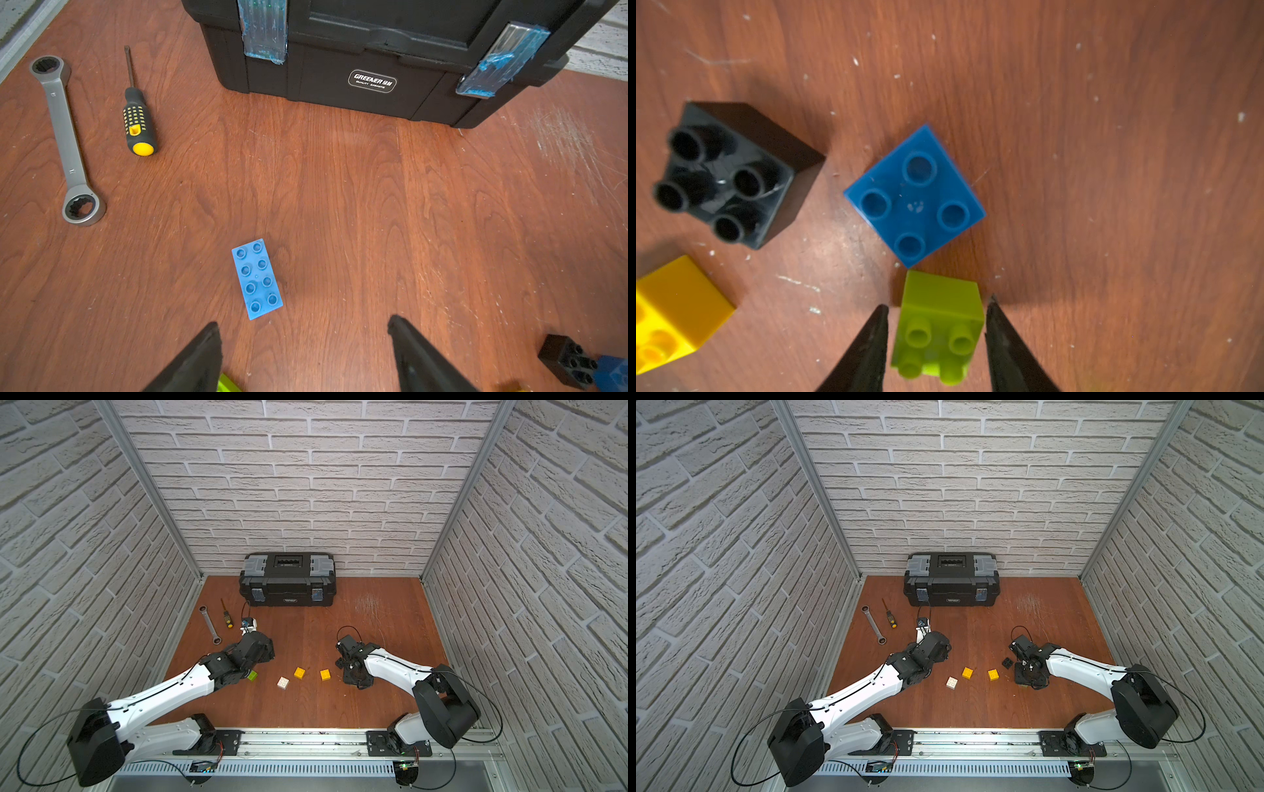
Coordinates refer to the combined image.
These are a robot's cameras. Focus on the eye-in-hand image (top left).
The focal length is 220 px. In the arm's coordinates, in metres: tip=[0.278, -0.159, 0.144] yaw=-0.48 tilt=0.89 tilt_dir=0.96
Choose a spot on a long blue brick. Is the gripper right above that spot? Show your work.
Long blue brick: at (257, 278)
Going straight down, the gripper lands at: (290, 311)
Gap right in the picture ≈ -0.033 m
Gap up in the picture ≈ 0.027 m
Picture right, in the arm's axes = (cos(yaw), sin(yaw)) = (cos(-0.48), sin(-0.48)) = (0.887, -0.462)
Picture up, in the arm's axes = (-sin(yaw), cos(yaw)) = (0.462, 0.887)
Move = gap right × picture right + gap up × picture up = -0.033 × (0.887, -0.462) + 0.027 × (0.462, 0.887) = (-0.017, 0.039) m
Goal = tip + move = (0.278, -0.159) + (-0.017, 0.039) = (0.261, -0.120) m
Distance to move = √((-0.017)² + 0.039²) = 0.043 m
Lined up (within 0.02 m)? 0.043 ≥ 0.02, so no
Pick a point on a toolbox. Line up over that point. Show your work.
Toolbox: at (374, 68)
Going straight down, the gripper lands at: (290, 311)
Gap right in the picture ≈ 0.082 m
Gap up in the picture ≈ 0.233 m
Picture right, in the arm's axes = (cos(yaw), sin(yaw)) = (cos(-0.48), sin(-0.48)) = (0.887, -0.462)
Picture up, in the arm's axes = (-sin(yaw), cos(yaw)) = (0.462, 0.887)
Move = gap right × picture right + gap up × picture up = 0.082 × (0.887, -0.462) + 0.233 × (0.462, 0.887) = (0.180, 0.169) m
Goal = tip + move = (0.278, -0.159) + (0.180, 0.169) = (0.458, 0.010) m
Distance to move = √(0.180² + 0.169²) = 0.247 m
Lined up already (within 0.02 m)? 0.247 ≥ 0.02, so no
